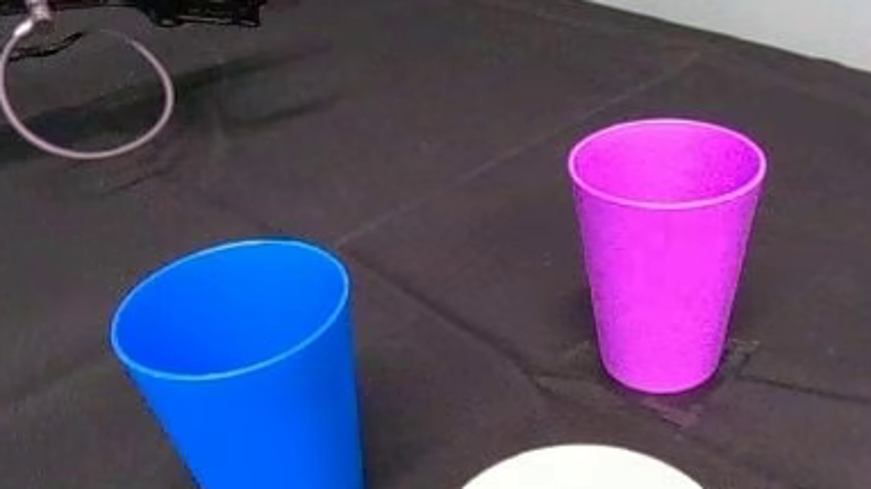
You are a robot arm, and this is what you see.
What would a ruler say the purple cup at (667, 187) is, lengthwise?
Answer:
97mm
